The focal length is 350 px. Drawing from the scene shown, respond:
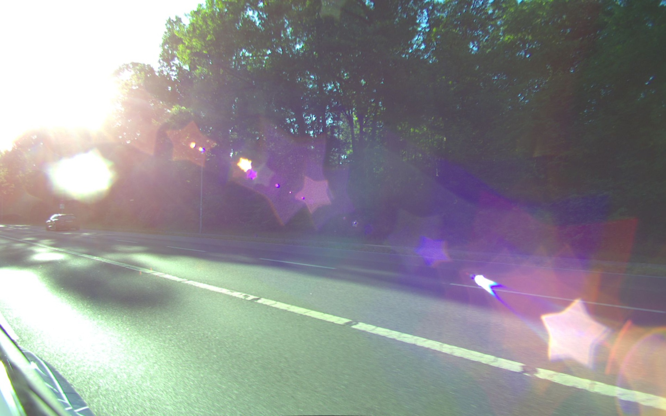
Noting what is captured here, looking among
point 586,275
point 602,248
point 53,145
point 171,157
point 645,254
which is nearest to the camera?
point 586,275

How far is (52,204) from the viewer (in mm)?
54671

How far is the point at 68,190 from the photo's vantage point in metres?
50.6

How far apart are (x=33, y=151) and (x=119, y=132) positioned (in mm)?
36736

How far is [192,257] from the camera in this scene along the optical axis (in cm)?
1138

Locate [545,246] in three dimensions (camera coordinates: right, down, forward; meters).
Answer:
(7.89, 1.39, 12.57)

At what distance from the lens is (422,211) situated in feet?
59.1

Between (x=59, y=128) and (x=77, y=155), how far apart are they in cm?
1138

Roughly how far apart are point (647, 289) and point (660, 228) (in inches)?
303

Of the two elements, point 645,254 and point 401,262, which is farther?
point 645,254

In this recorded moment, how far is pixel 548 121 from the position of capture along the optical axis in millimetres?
14821

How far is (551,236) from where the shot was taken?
43.4 ft

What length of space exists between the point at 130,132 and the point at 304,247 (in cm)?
2839

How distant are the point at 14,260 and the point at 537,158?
20.2m

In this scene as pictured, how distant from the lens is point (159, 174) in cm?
3615

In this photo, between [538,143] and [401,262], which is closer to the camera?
[401,262]

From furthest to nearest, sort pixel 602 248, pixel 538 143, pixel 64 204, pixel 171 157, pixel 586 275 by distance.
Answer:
pixel 64 204 > pixel 171 157 > pixel 538 143 > pixel 602 248 > pixel 586 275

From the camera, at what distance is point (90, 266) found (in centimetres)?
978

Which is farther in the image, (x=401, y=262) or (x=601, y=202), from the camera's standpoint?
(x=601, y=202)

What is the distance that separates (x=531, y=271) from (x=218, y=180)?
27.9 m

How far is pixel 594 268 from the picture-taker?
7882 mm

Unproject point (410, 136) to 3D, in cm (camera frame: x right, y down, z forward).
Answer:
(461, -379, 1921)

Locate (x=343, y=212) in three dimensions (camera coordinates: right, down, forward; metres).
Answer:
(0.92, 0.33, 19.84)
